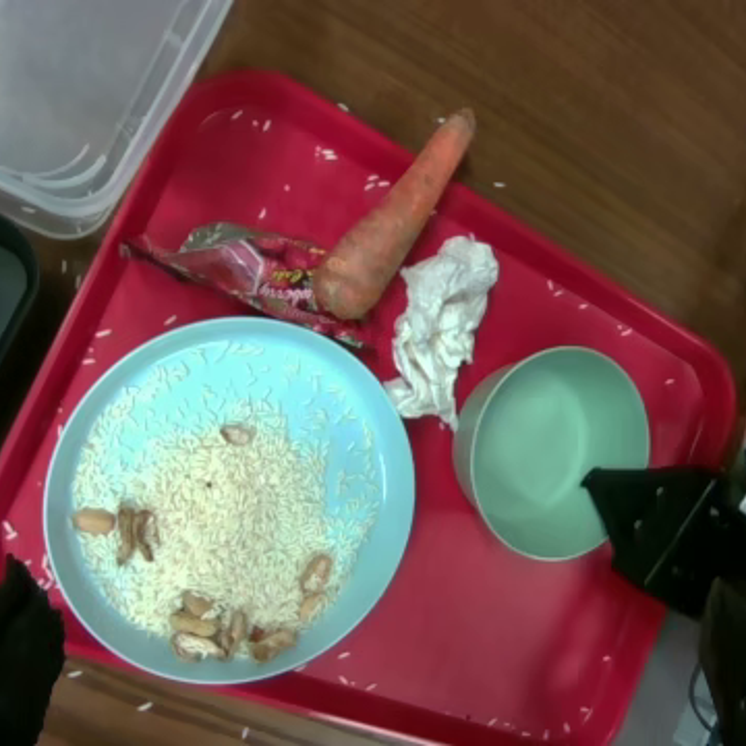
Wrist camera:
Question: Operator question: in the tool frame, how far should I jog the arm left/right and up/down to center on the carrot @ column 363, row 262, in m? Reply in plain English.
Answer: To center the carrot @ column 363, row 262 on the tool axis, the gripper moves 0.008 meters to the left and 0.025 meters down.

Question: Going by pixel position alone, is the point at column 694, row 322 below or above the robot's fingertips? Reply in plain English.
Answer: The point at column 694, row 322 appears above the robot's fingertips in the photo.

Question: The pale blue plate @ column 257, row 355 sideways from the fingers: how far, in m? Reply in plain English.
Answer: The lateral offset of the pale blue plate @ column 257, row 355 from the gripper fingertips is 0.063 meters to the left.

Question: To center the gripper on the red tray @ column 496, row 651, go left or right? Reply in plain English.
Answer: Relative to my fingers, the red tray @ column 496, row 651 is on my right.

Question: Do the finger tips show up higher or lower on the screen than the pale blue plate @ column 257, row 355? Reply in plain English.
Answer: In the camera image, the finger tips appear lower than the pale blue plate @ column 257, row 355.

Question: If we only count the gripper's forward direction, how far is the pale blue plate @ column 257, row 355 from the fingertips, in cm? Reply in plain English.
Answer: The approach depth from the fingertips to the pale blue plate @ column 257, row 355 is about 24.3 centimeters.

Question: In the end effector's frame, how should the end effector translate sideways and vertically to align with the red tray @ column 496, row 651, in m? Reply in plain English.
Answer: The alignment correction needed for the red tray @ column 496, row 651 in gripper coordinates is 0.072 meters to the right and 0.264 meters down.

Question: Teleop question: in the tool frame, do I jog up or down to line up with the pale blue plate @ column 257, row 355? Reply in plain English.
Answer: In the tool frame, pointing straight at the pale blue plate @ column 257, row 355 requires the gripper to move down.

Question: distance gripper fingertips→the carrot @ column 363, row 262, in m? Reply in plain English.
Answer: Right now, the carrot @ column 363, row 262 is 0.258 meters from the gripper tips.

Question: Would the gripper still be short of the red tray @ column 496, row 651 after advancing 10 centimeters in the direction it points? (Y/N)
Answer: Y

